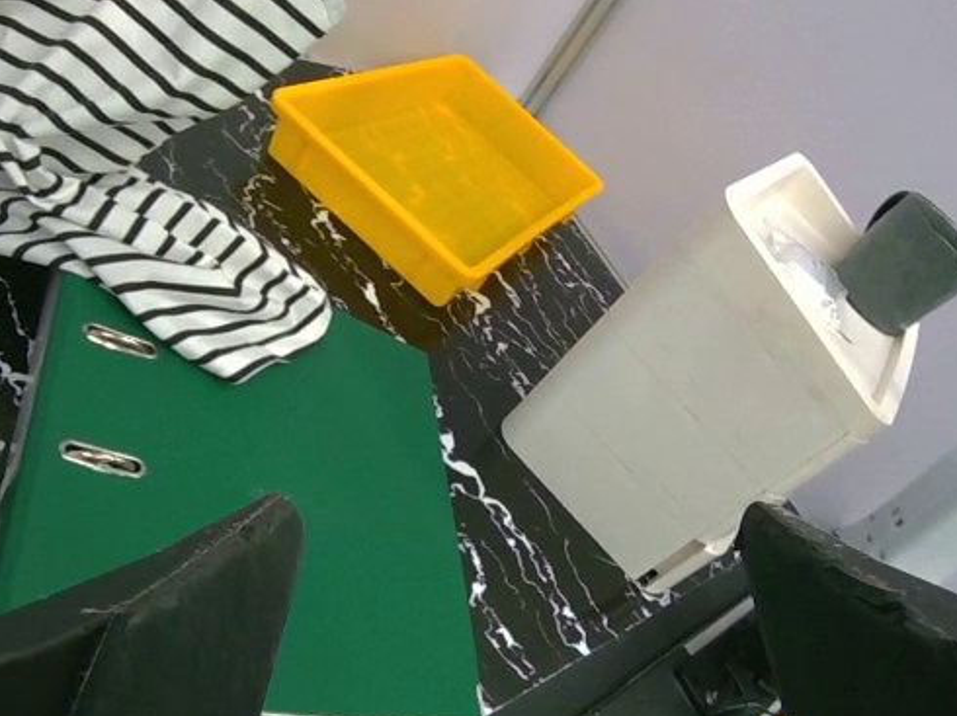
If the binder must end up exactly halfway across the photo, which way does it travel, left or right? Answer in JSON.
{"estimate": "right"}
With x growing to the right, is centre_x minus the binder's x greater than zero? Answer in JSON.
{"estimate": "yes"}
